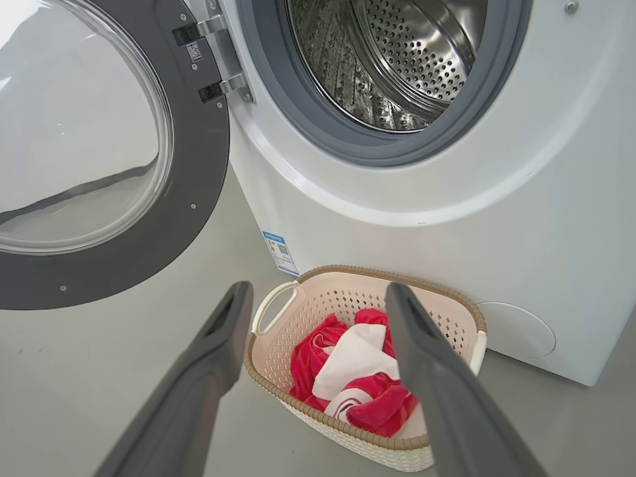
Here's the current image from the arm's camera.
Seen from the camera, which is farther off, pixel 525,316 or pixel 565,226? Format: JSON

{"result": "pixel 525,316"}

From this vantage point, how far off is the clothes at 350,361 in inches? Format: JSON

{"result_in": 17.9}

How far into the scene is pixel 530,319, counting from the camera in inches? Format: JSON

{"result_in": 16.7}

Would you say pixel 46,88 or pixel 140,99 is farther from the camera? Format: JSON

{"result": "pixel 140,99"}

Pixel 435,155 and pixel 220,11: which is further from the camera? Format: JSON

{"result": "pixel 220,11"}

